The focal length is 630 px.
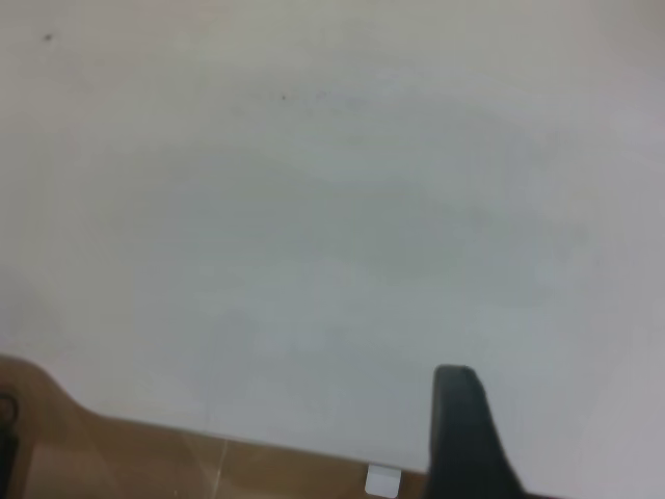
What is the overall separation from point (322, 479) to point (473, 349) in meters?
0.13

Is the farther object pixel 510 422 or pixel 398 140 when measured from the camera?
pixel 398 140

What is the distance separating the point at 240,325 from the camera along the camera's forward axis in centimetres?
42.5

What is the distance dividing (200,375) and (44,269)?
13.1 centimetres

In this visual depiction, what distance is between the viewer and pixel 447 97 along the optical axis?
1.614 feet

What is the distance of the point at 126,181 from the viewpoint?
1.500 feet

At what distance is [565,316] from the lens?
434 mm

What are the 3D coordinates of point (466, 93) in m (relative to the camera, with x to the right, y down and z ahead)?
(0.108, -0.126, 0.494)

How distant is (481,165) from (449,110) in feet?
0.17

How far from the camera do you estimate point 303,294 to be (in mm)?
434

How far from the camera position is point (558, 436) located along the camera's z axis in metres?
0.41

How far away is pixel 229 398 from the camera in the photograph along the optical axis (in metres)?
0.41

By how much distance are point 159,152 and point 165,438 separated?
0.20 m

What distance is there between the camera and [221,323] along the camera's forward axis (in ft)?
1.39

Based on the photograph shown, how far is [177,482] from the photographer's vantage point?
1.281 ft

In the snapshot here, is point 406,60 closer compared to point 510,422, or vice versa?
point 510,422

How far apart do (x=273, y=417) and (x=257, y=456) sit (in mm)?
26

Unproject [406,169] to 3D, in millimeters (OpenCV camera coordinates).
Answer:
(59, -63, 469)

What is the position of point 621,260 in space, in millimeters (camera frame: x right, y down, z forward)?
(208, 4, 449)

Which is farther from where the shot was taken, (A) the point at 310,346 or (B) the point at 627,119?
(B) the point at 627,119

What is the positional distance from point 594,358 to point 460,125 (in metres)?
0.19
